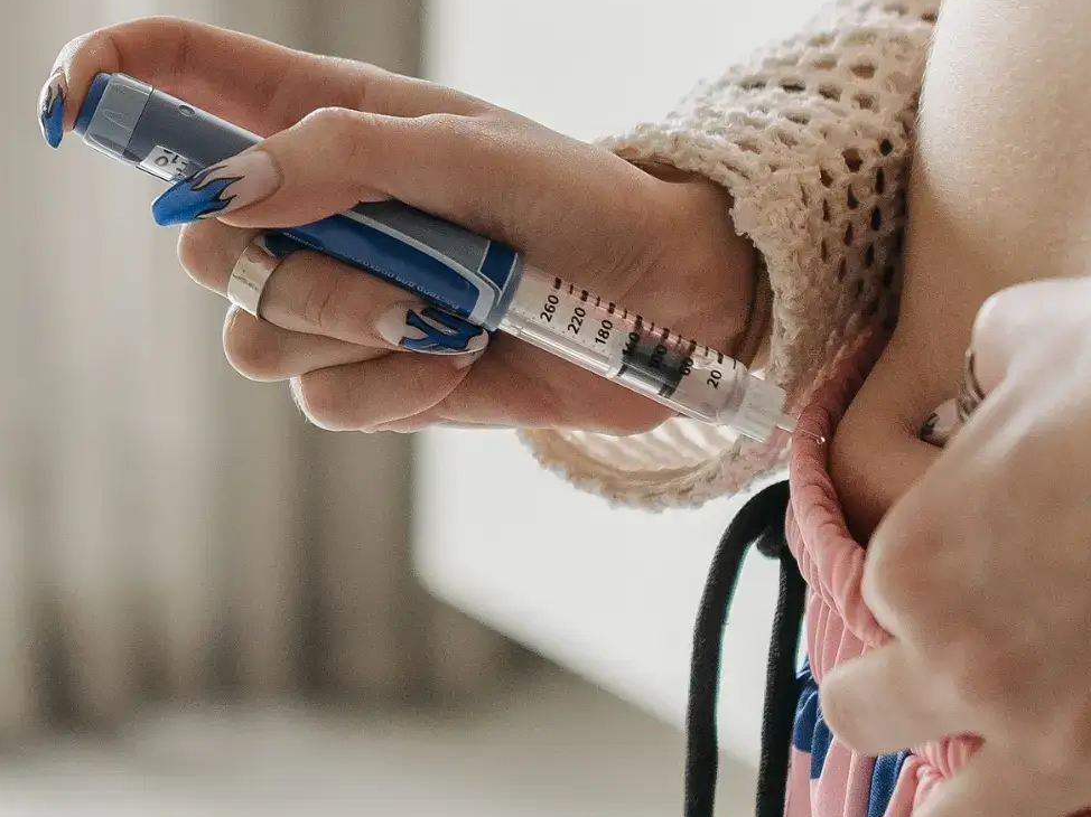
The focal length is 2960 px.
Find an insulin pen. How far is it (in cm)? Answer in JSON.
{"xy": [450, 269], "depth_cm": 57.5}
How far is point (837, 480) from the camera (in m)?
0.572
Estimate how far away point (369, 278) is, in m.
0.578
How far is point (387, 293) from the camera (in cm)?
57.8
